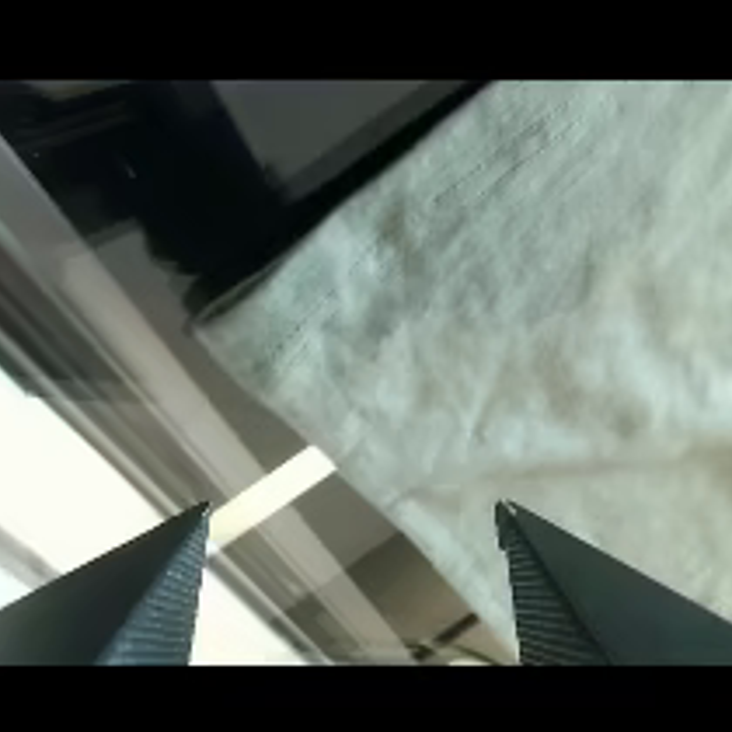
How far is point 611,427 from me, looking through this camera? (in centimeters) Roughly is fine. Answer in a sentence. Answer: Relative to the camera, point 611,427 sits at a depth of 25 centimetres.
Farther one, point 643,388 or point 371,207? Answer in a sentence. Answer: Depth comparison of point 643,388 and point 371,207: the farther is point 643,388.
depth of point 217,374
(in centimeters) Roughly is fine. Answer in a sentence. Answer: The distance from the camera to point 217,374 is 18 centimetres.
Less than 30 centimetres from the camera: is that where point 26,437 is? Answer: yes
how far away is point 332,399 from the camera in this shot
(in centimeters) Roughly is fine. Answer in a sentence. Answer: In this image, the depth of point 332,399 is roughly 20 centimetres.
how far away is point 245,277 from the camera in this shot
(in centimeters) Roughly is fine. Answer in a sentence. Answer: From the lens, point 245,277 is about 17 centimetres away.
